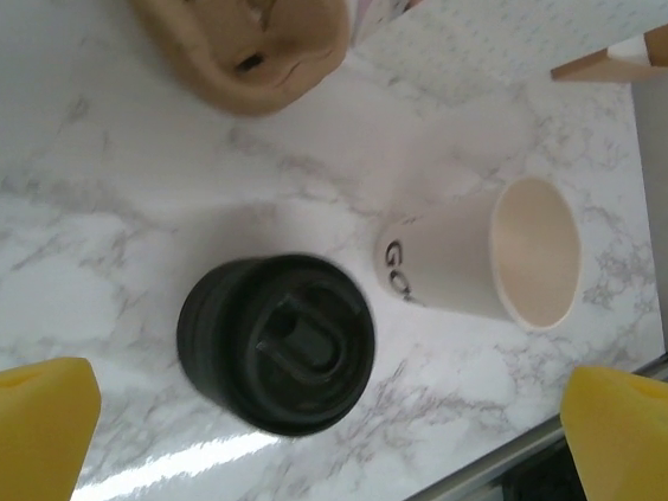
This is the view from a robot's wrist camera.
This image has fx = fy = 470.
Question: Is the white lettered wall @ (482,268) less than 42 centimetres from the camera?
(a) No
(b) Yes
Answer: b

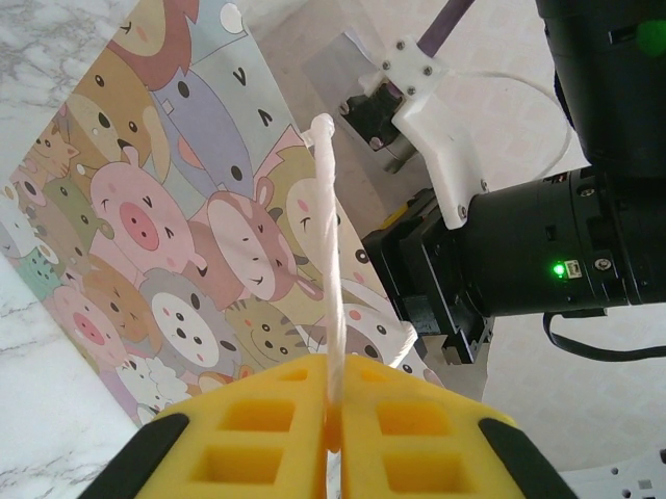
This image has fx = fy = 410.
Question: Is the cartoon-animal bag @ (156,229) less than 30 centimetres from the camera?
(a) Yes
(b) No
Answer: a

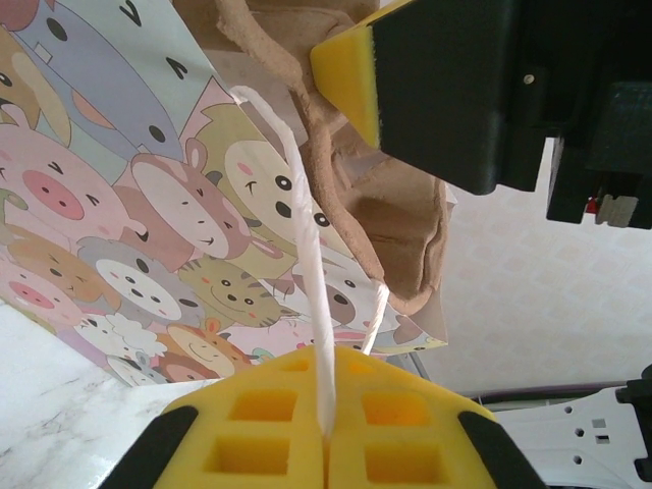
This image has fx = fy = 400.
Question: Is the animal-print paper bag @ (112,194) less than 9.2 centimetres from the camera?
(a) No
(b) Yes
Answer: a

